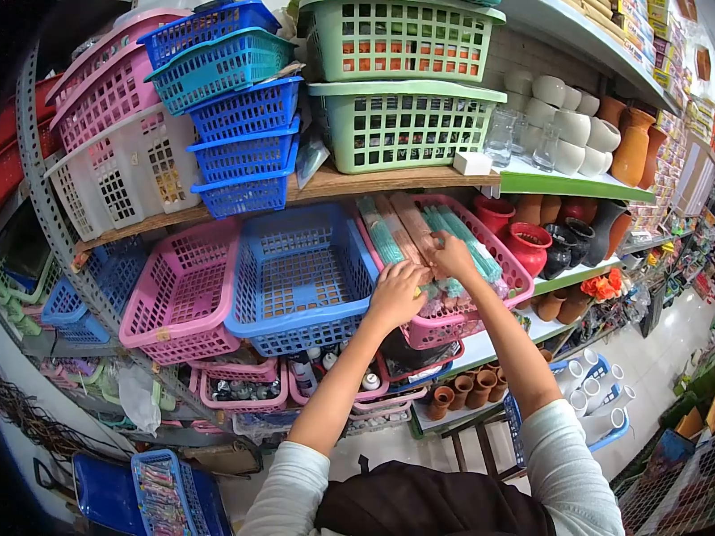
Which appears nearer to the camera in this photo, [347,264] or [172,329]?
[172,329]

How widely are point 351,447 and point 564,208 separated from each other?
1469mm

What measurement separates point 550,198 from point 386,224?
0.566 meters

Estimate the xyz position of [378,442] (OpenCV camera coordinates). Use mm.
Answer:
(81, 902, 1212)

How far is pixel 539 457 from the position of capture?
0.221 metres

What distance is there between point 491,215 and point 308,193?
0.551 m

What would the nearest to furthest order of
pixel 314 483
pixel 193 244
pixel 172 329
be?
pixel 314 483 < pixel 172 329 < pixel 193 244

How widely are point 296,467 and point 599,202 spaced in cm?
114.4

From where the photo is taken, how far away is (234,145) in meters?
0.299

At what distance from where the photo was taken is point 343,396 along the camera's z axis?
14.83 inches

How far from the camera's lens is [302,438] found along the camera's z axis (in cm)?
34.9

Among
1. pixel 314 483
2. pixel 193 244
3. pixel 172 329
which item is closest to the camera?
pixel 314 483

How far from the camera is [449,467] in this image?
42.86 inches

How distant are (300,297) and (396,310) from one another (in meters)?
0.317

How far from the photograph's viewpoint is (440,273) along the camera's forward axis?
50.3cm

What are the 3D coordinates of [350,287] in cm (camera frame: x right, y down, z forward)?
(-1.8, 4.9, 69.4)

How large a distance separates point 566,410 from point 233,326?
55.7cm

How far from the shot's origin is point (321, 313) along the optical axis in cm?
46.4

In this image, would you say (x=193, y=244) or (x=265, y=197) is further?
(x=193, y=244)

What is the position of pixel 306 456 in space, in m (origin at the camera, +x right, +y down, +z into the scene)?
(-0.080, 0.259, 0.312)

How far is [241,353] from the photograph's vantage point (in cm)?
70.7

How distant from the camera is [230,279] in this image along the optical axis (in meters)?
0.525
